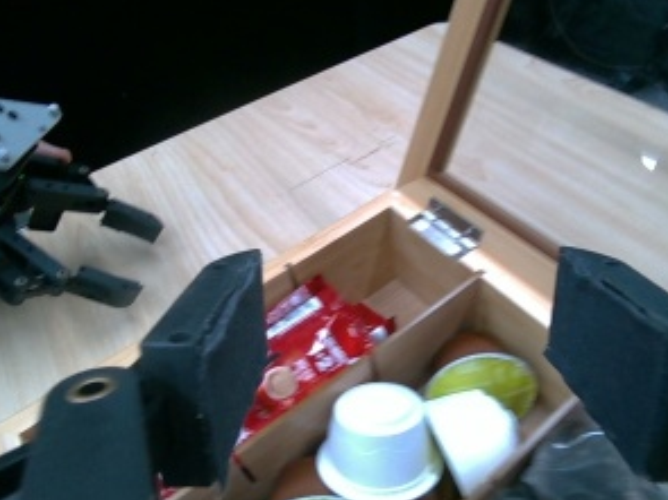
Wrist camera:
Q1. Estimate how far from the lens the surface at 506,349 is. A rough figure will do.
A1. 10 in

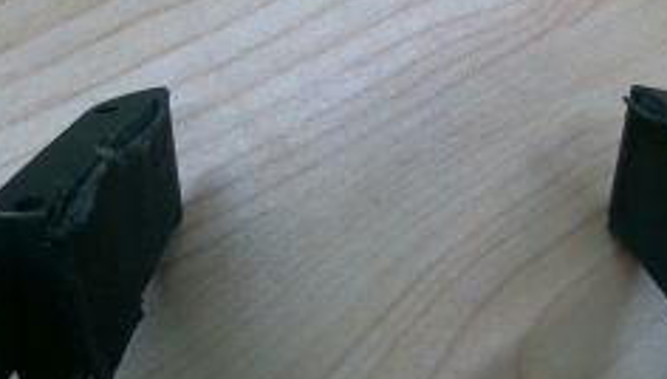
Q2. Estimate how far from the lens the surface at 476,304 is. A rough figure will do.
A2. 4 in

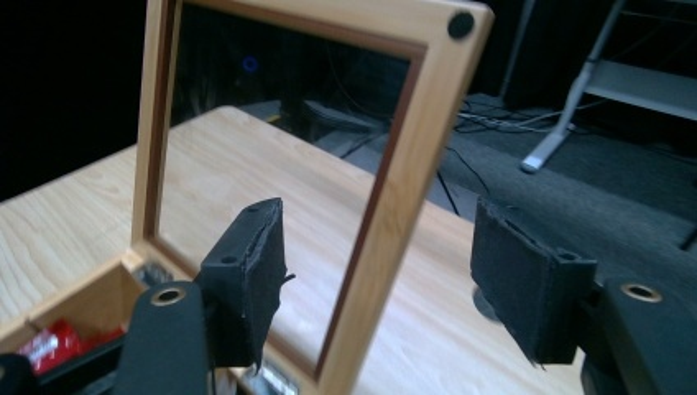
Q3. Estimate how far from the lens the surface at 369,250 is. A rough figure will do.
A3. 7 in

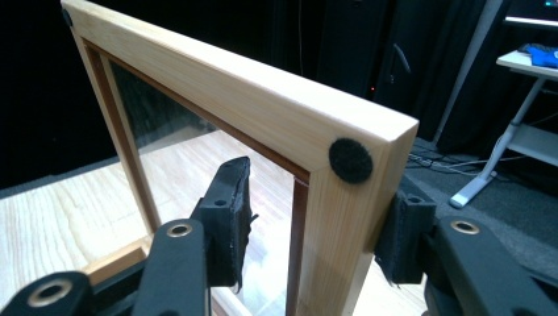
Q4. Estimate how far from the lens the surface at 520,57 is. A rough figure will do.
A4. 45 in

